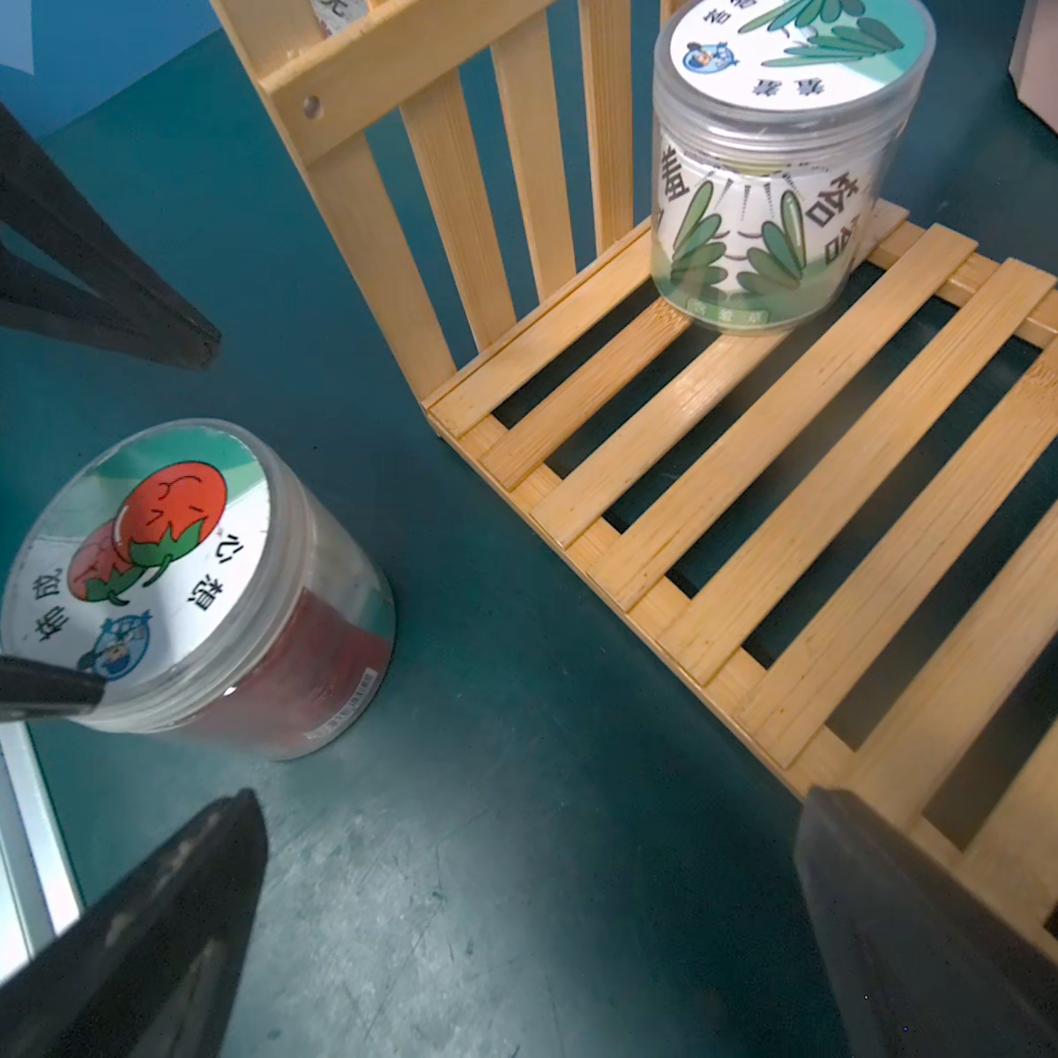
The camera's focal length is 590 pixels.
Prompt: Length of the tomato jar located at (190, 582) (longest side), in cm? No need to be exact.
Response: 11 cm

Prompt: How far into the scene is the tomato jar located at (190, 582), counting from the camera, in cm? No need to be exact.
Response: 15 cm

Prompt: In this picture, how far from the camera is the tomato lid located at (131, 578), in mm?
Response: 151 mm

